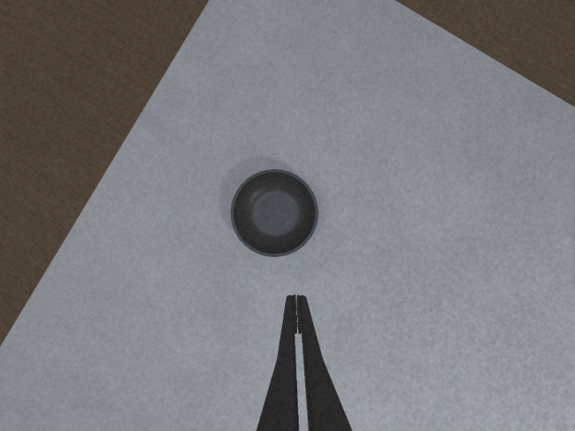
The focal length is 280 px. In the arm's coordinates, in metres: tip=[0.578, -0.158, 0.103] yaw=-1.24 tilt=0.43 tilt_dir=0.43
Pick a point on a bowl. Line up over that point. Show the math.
Bowl: at (274, 213)
Spot straight below the gripper: (294, 254)
Error right in the image ≈ -0.022 m
Error up in the image ≈ 0.043 m
Image right, in the arm's axes = (cos(yaw), sin(yaw)) = (cos(-1.24), sin(-1.24)) = (0.325, -0.946)
Image up, in the arm's axes = (-sin(yaw), cos(yaw)) = (0.946, 0.325)
Move = error right * image right + error up * image up = -0.022 * (0.325, -0.946) + 0.043 * (0.946, 0.325) = (0.034, 0.035) m
New position = tip + move = (0.578, -0.158) + (0.034, 0.035) = (0.612, -0.123) m
Length of the move = sqrt(0.034^2 + 0.035^2) = 0.049 m
Lined up before the move (within 0.02 m)? 0.049 >= 0.02, so no
